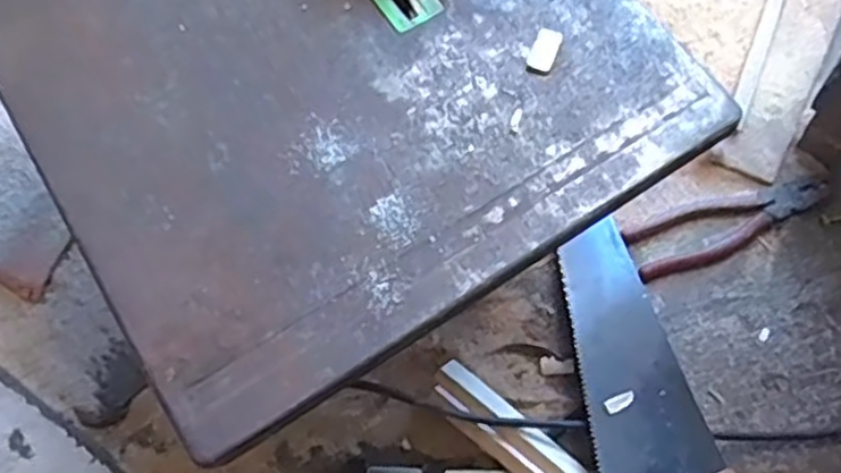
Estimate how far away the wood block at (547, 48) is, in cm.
44.4
